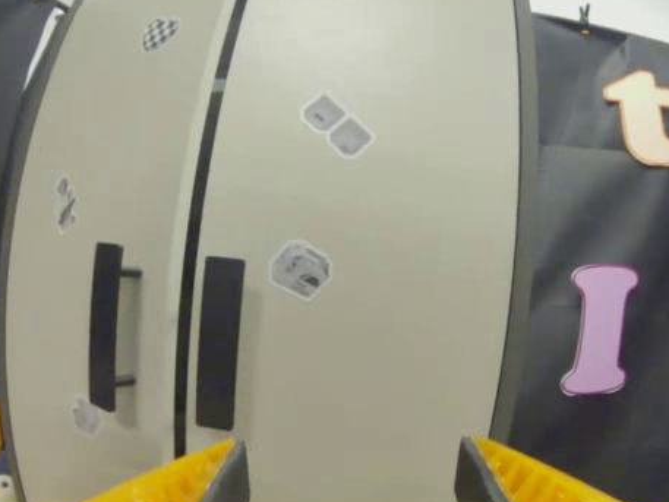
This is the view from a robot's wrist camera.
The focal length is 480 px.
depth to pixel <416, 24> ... 0.324 m
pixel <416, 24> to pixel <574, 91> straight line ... 0.676 m
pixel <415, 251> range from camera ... 0.309 m
